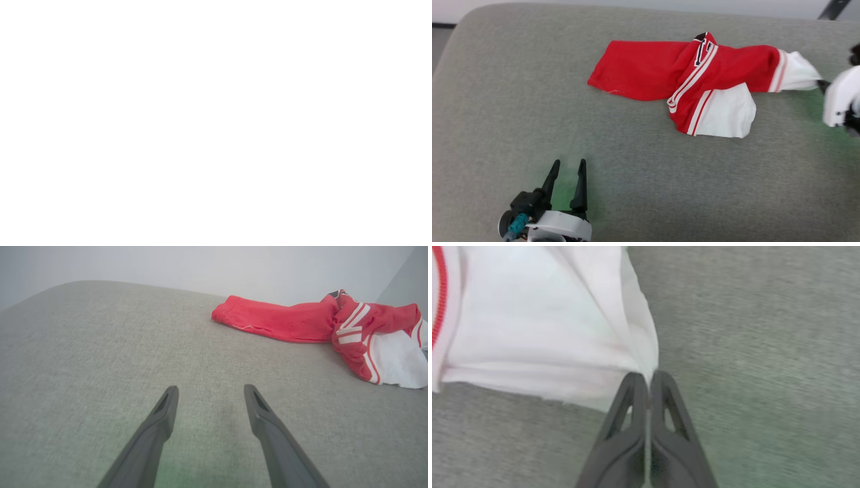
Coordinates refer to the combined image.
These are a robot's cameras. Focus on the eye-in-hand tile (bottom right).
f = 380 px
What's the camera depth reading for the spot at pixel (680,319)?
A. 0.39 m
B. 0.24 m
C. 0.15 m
C
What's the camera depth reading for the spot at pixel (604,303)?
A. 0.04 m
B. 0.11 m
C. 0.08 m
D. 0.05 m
B
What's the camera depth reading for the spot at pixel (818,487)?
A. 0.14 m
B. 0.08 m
A
